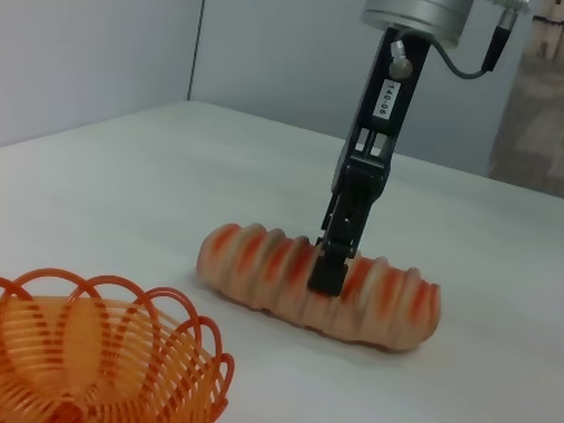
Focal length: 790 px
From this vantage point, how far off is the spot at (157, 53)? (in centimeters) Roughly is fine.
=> 82
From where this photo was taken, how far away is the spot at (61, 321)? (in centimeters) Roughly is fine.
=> 34
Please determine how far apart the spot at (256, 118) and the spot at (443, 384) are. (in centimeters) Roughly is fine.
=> 53
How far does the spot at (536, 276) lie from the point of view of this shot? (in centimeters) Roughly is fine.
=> 59
